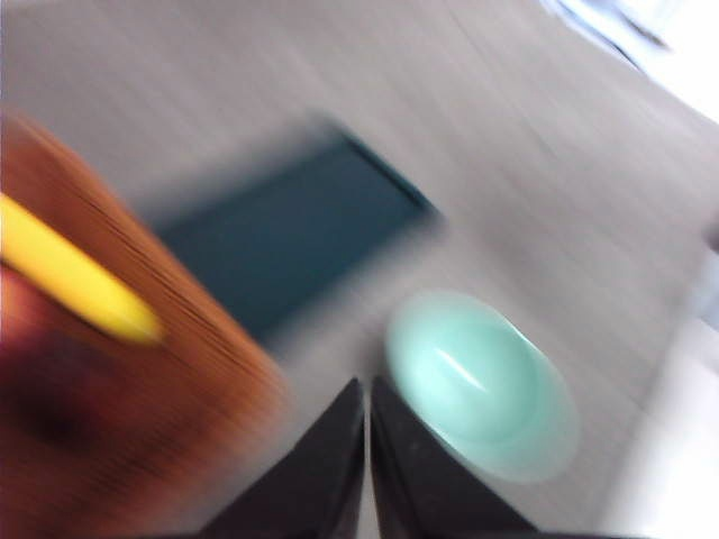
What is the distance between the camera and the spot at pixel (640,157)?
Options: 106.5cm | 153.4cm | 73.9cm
73.9cm
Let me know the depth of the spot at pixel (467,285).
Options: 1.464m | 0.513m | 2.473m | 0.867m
0.513m
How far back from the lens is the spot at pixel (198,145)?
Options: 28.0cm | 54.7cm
54.7cm
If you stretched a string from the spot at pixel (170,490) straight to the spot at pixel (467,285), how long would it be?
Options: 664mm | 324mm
324mm
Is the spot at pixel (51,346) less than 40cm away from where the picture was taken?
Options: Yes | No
Yes
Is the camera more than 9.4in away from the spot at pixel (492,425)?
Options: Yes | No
Yes
